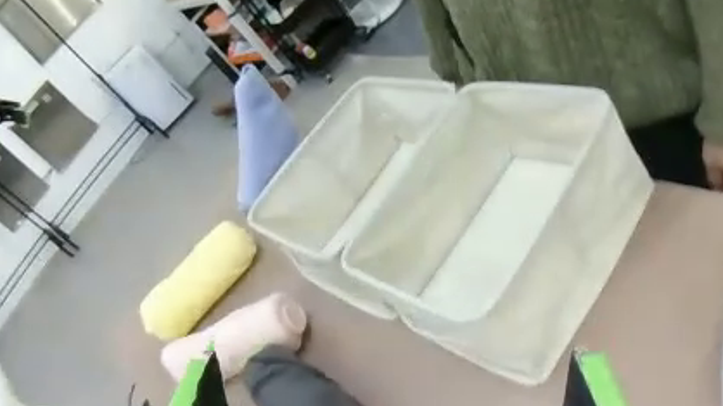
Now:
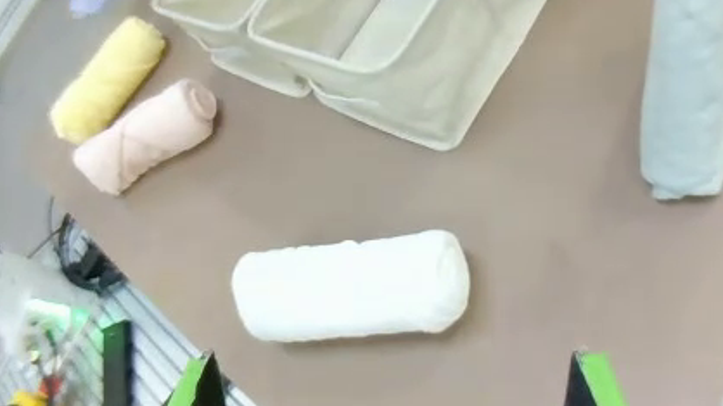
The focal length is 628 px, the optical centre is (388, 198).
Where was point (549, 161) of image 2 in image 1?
[632, 398]
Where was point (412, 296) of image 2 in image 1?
out of view
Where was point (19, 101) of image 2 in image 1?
[101, 265]
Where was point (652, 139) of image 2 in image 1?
out of view
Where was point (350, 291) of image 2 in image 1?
out of view
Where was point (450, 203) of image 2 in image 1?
out of view
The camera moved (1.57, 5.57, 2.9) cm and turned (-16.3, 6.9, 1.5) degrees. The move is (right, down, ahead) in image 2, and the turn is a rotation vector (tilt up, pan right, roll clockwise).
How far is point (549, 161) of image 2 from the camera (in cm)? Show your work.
Match in image 1: (632, 398)
Lens distortion: too large to triangulate
Depth by eye ≈ 57.1 cm
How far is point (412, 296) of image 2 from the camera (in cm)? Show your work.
Match in image 1: out of view, so can't triangulate
Depth by eye ≈ 50.5 cm
